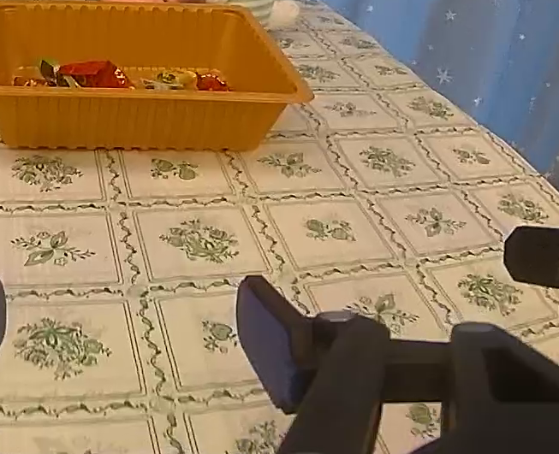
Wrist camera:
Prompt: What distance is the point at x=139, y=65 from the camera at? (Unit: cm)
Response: 63.3 cm

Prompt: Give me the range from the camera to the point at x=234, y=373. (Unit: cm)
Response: 36.2 cm

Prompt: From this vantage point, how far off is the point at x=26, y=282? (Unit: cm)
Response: 37.7 cm

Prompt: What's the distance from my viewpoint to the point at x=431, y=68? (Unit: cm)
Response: 111.9 cm

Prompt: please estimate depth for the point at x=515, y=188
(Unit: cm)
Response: 59.4 cm

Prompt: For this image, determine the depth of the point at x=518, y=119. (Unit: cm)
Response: 124.8 cm

